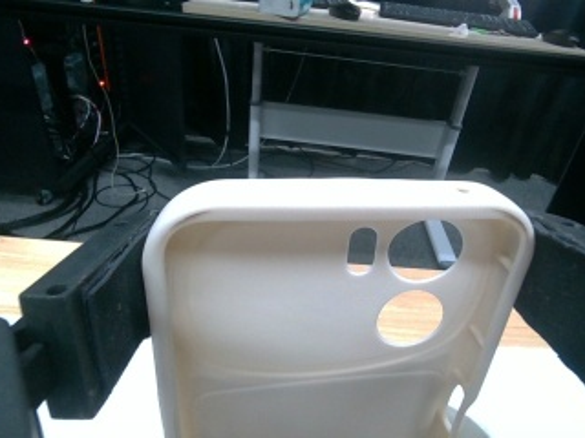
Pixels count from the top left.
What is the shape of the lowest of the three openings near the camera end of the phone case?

The lowest opening is round.

Work out whether pixel (121, 42) or pixel (247, 312) is the more distant one.

pixel (121, 42)

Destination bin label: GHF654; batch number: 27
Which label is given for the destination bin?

The label given for the destination bin is GHF654.

Which is more close to camera, pixel (238, 50) or pixel (207, 152)?

pixel (238, 50)

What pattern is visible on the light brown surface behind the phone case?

A wood grain pattern

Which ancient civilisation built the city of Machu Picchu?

The Inca civilisation built Machu Picchu.

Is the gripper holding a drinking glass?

No, the gripper is not holding a drinking glass.

How far into the scene is the cream phone case at (333, 309), counting from the camera? In m, please. A rough figure will do. Digits only.

0.1

From pixel (578, 24), how far is the cream phone case at (333, 309)? In m, please. A rough figure will do. Digits only.

2.1

